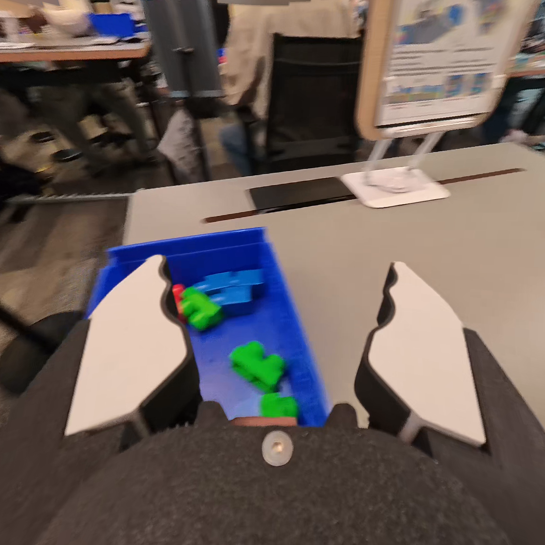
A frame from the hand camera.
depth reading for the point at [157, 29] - 911 millimeters
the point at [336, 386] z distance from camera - 324 millimeters
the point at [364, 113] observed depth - 465 millimeters
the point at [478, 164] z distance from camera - 739 millimeters
